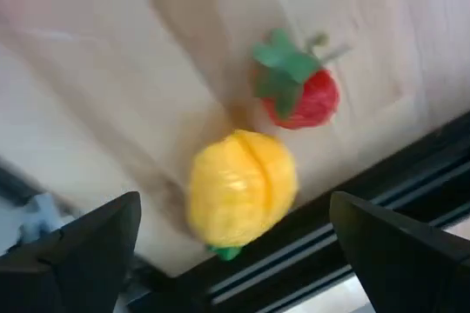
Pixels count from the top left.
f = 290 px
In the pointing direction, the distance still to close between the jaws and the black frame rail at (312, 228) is 0.05 meters.
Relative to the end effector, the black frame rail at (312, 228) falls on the right.
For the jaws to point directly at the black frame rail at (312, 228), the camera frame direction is down.
